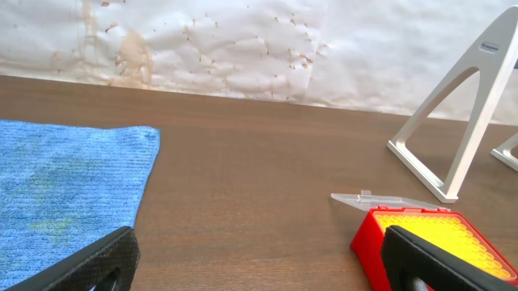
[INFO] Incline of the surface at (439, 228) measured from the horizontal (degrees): 2
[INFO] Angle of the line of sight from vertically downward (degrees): 57
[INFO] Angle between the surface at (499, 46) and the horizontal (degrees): 90
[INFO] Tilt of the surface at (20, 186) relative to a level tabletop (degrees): 0
